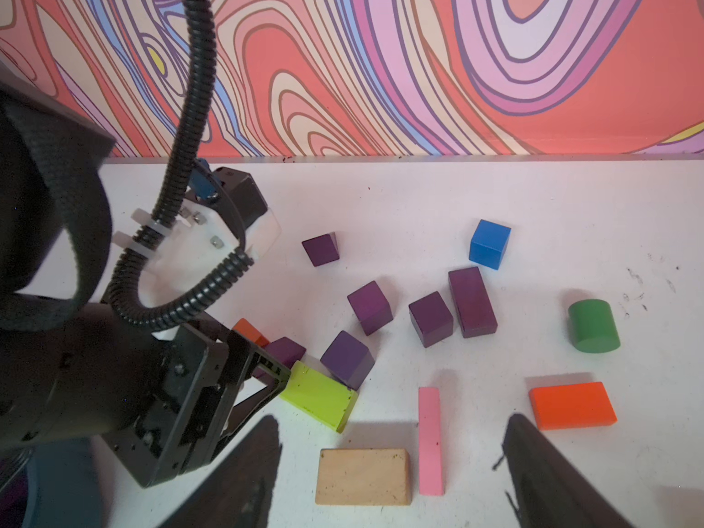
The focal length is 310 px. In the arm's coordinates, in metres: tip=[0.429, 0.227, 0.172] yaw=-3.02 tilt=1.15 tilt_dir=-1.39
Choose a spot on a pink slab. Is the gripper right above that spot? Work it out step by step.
Pink slab: pixel (429, 439)
Going straight down, the gripper lands at: (420, 482)
Error right in the image ≈ 0.008 m
Error up in the image ≈ 0.022 m
Image right, in the arm's axes = (cos(yaw), sin(yaw)) = (cos(-3.02), sin(-3.02)) = (-0.993, -0.121)
Image up, in the arm's axes = (-sin(yaw), cos(yaw)) = (0.121, -0.993)
Move = error right · image right + error up · image up = 0.008 · (-0.993, -0.121) + 0.022 · (0.121, -0.993) = (-0.005, -0.023) m
Goal = tip + move = (0.429, 0.227) + (-0.005, -0.023) = (0.424, 0.204) m
Distance to move = √((-0.005)² + (-0.023)²) = 0.024 m
Lined up (within 0.02 m)? 0.024 ≥ 0.02, so no
